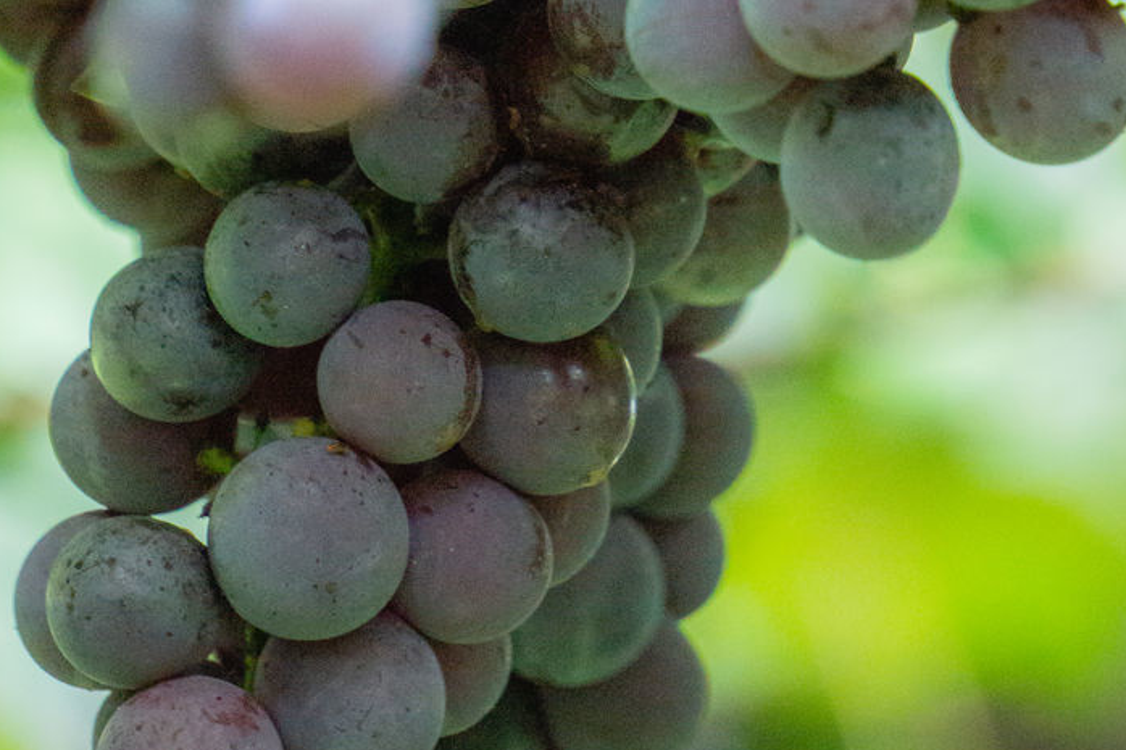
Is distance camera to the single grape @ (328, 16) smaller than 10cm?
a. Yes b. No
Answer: b
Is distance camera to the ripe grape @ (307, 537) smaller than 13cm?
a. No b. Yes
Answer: a
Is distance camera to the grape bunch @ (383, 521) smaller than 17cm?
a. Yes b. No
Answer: b
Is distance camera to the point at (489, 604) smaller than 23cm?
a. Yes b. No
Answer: b
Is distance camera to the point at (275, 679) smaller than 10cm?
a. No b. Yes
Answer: a
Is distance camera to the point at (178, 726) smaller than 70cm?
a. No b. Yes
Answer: b
